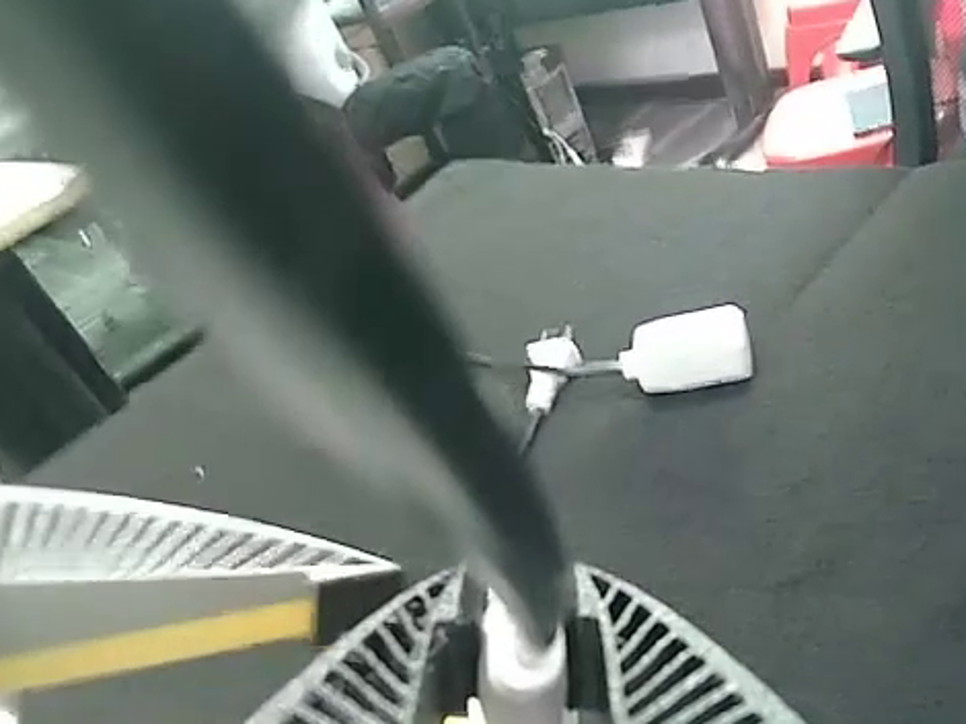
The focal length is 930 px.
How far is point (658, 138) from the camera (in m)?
2.148
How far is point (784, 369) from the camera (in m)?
0.379
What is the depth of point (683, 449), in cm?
36.4
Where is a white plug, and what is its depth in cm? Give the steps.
Pixel: (693, 350)
Edge pixels: (619, 362), (748, 340)
Span in pixels = √((748 − 619)² + (362 − 340)²) = 131 px
Actual span ≈ 5.9 cm
Distance from the camera = focal length × actual span / span in pixels = 930 × 5.9 / 131 = 41.9 cm
